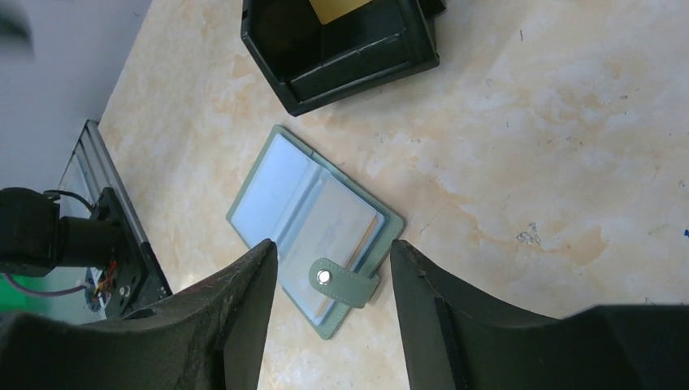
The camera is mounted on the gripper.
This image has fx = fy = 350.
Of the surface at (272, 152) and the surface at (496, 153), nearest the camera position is the surface at (496, 153).
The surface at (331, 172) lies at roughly 0.27 meters from the camera.
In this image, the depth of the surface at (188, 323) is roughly 0.06 meters.
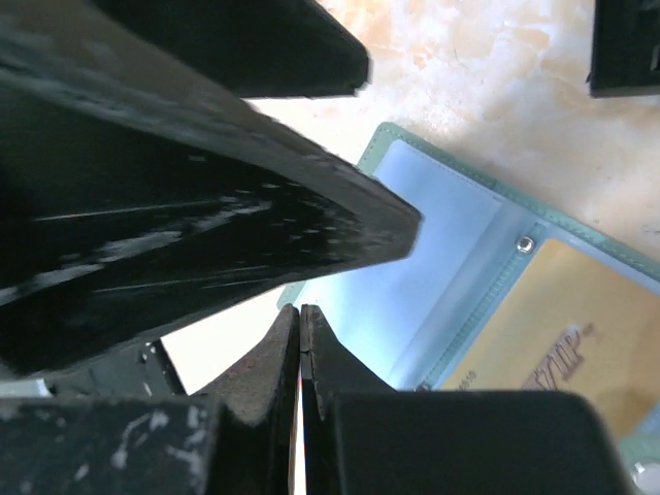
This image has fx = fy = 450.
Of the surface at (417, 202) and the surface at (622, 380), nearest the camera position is the surface at (622, 380).
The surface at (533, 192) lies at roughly 0.17 meters from the camera.
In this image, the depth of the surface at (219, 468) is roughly 0.03 meters.
